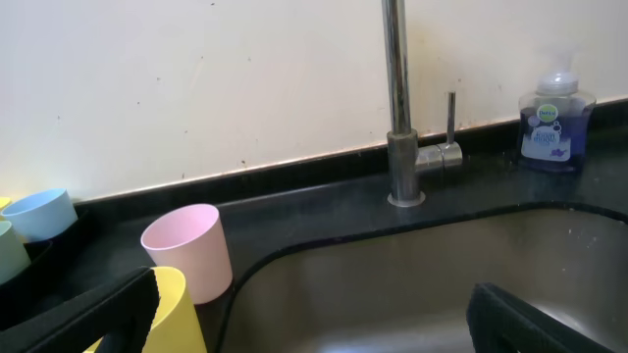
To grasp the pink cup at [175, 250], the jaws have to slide left.
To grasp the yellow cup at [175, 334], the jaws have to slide left.
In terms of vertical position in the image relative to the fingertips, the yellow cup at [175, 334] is further down.
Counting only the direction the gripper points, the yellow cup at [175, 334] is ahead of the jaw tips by 3 in.
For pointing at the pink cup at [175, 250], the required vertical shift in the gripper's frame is down.
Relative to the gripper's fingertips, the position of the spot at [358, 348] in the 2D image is lower.
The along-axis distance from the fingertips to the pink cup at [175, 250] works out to 6 in.
